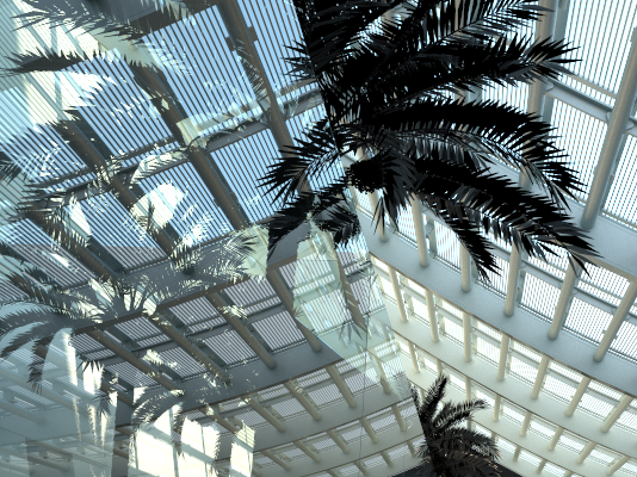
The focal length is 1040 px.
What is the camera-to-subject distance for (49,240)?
1376 millimetres

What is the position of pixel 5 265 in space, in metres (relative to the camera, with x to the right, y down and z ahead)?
(-0.36, 0.03, 1.25)

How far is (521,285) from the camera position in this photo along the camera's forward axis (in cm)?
1934

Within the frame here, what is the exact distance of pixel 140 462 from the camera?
66.8 inches

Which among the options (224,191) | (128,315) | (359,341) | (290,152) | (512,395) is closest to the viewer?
(128,315)

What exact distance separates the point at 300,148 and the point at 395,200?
13.7 ft

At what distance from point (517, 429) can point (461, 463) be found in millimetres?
2943

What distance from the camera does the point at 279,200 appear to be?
9.35ft

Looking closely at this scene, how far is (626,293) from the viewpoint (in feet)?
51.2

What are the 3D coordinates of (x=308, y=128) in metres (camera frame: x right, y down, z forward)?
(-0.03, -0.32, 3.28)

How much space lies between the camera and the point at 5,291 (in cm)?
125

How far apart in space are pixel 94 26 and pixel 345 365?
2783 millimetres

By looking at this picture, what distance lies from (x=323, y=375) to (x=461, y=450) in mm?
22847

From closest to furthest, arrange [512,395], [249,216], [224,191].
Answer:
[224,191], [249,216], [512,395]

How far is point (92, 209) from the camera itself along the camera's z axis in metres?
1.53

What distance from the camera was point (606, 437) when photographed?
24937 millimetres

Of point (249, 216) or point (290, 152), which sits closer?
point (249, 216)

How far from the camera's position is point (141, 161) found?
1741 millimetres

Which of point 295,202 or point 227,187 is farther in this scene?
point 295,202

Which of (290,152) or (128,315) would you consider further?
(290,152)

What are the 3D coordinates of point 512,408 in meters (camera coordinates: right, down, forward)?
(5.41, 4.65, 28.64)

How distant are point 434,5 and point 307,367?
15.1 ft

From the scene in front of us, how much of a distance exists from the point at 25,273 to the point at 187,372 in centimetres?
72
